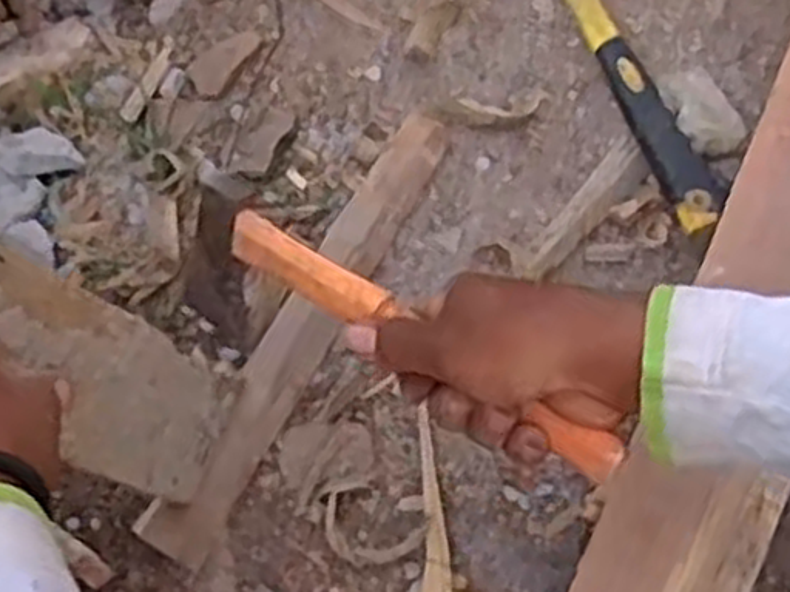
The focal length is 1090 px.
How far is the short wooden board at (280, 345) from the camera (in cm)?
65.5
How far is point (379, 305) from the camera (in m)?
0.523
